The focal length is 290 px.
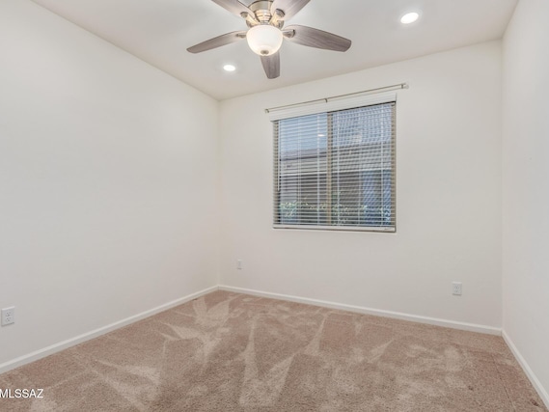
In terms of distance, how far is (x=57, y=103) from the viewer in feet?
7.32

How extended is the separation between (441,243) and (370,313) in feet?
3.28

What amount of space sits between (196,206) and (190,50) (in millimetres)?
1887

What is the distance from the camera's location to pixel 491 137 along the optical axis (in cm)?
260

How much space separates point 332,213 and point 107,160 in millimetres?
2349

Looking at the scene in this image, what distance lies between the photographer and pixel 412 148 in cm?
290

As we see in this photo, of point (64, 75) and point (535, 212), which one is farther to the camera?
point (64, 75)

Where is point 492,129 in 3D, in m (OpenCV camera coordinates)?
(1.93, -0.67, 2.59)

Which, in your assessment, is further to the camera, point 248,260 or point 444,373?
point 248,260

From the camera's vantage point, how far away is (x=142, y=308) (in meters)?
2.92

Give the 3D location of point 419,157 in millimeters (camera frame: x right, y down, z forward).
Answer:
(1422, -474, 2867)

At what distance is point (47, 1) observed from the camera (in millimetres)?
2067

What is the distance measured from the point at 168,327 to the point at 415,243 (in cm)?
252

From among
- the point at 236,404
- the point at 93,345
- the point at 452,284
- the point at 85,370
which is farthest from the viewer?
the point at 452,284

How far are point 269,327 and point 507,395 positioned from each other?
173 centimetres

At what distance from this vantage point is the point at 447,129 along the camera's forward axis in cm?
276

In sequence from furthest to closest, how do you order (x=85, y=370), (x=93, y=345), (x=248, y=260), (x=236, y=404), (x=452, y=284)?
(x=248, y=260) > (x=452, y=284) > (x=93, y=345) > (x=85, y=370) > (x=236, y=404)

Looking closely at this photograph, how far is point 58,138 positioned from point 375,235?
3.00m

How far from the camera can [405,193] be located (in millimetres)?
2924

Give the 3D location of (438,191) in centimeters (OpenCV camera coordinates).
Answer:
(157, -14, 279)

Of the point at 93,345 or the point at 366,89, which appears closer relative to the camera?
the point at 93,345

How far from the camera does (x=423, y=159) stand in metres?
2.85

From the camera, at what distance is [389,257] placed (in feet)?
9.81
